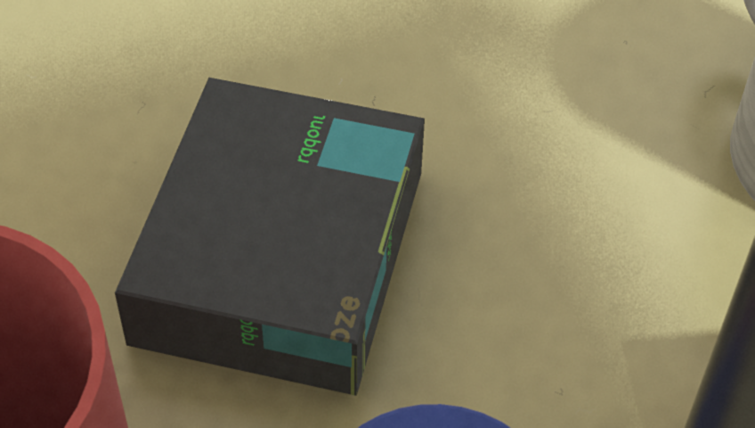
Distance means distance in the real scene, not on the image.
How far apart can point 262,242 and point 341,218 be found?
0.086ft

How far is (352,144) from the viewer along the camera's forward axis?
466 mm

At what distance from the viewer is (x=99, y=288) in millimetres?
466

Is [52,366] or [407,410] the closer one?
[407,410]

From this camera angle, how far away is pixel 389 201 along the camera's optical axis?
45.2 cm

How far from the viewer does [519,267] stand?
0.474 m

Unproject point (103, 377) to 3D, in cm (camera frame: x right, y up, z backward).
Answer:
(-6.2, -3.7, -32.4)

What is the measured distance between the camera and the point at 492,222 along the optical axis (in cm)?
48.6

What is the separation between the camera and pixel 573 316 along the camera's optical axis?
0.463 meters

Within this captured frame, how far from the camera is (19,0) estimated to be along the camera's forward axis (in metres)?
0.549

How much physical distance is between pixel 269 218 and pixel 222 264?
22 millimetres

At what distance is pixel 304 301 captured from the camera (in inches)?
16.82

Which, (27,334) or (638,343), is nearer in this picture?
(27,334)

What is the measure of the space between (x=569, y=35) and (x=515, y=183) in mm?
77

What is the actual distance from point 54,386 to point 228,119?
11.5 cm

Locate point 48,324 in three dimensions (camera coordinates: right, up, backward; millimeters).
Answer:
(-86, -29, -371)

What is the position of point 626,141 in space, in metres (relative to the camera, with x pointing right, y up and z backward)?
(0.089, 0.026, -0.510)

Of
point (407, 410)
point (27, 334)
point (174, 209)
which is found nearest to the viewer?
point (407, 410)

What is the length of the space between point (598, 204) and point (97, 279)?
0.563 feet

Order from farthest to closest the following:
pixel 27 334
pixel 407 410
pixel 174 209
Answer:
pixel 174 209 > pixel 27 334 > pixel 407 410

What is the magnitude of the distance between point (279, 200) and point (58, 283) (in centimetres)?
11.6

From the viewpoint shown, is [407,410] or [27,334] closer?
[407,410]

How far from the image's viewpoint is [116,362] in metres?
0.449
